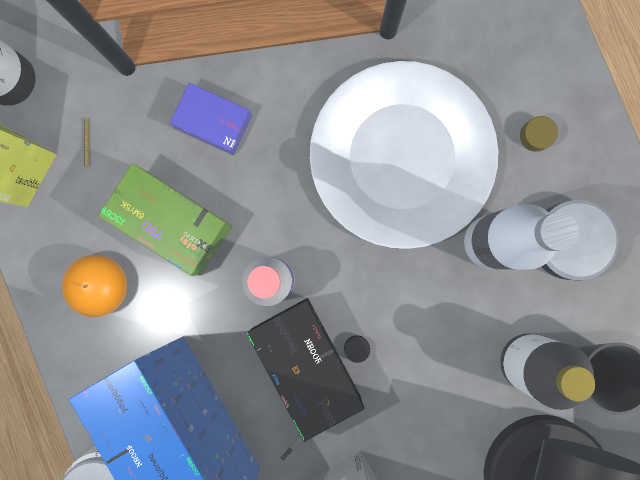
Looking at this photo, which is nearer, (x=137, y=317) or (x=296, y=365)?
(x=296, y=365)

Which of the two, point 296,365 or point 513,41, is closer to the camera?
point 296,365

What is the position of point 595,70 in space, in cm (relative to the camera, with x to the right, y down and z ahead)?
(30.5, -18.7, 81.3)

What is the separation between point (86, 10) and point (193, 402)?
0.367 meters

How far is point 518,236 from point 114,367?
0.452 metres

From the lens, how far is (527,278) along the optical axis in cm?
80.4

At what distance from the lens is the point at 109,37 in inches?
28.10

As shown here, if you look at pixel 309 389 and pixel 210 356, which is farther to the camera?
pixel 210 356

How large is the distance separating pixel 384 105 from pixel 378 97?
0.011 metres

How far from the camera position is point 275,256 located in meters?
0.806

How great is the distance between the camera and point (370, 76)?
796 millimetres

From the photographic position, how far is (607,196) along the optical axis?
80.8cm

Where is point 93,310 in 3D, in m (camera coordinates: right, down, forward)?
(-0.232, 0.072, 0.753)

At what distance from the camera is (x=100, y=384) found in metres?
0.591

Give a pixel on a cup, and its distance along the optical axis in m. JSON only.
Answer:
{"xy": [615, 377], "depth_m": 0.786}

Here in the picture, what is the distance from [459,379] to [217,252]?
0.978 feet

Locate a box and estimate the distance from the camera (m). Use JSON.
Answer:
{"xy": [165, 221], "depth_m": 0.739}

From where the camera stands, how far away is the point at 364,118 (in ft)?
2.647

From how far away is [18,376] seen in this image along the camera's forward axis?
1559 mm
